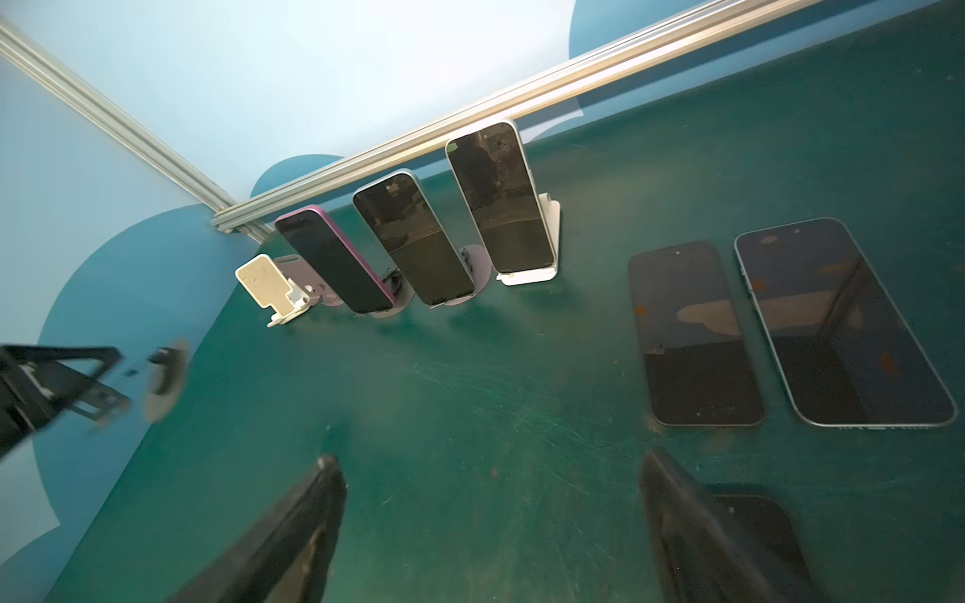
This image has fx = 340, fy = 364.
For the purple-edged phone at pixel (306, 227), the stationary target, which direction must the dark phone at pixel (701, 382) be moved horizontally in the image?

left

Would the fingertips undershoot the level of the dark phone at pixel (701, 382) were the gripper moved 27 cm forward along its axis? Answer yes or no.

No.

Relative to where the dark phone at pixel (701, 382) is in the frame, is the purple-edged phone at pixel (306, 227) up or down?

up

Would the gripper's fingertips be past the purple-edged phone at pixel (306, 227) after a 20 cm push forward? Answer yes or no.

No.

